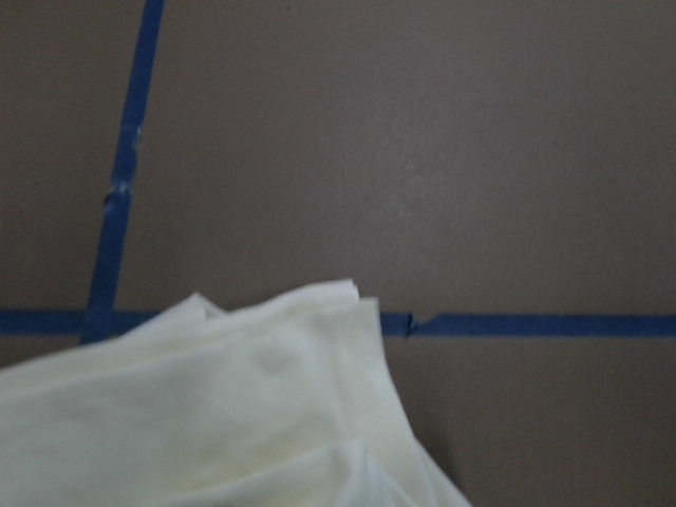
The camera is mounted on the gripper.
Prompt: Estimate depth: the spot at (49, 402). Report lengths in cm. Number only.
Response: 16.5

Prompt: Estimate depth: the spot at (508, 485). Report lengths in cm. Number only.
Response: 18.0

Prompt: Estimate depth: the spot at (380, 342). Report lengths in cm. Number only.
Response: 19.6

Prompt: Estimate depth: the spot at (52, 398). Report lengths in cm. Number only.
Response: 16.5

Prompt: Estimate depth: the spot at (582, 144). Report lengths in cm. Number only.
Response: 26.2

